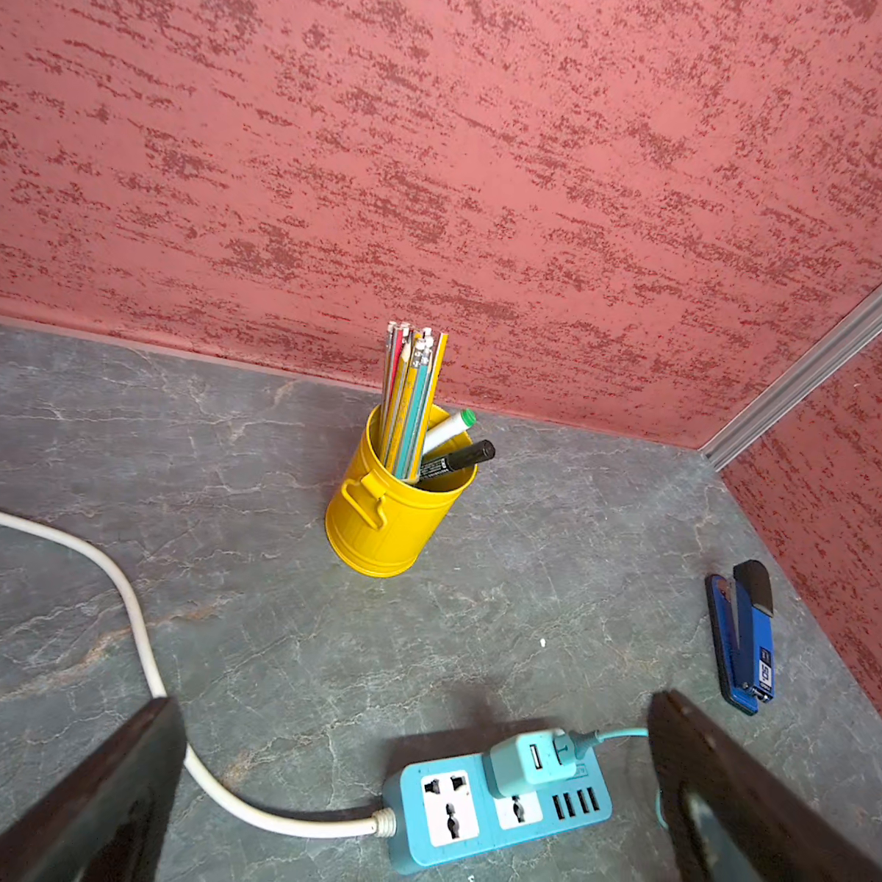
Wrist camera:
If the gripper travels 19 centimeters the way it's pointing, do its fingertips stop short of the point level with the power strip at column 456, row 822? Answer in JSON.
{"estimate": false}
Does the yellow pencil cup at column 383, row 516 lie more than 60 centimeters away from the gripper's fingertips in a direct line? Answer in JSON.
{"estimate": false}
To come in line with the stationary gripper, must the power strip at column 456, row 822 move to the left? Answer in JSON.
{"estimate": true}
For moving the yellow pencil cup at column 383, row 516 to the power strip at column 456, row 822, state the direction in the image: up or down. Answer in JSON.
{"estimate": "down"}
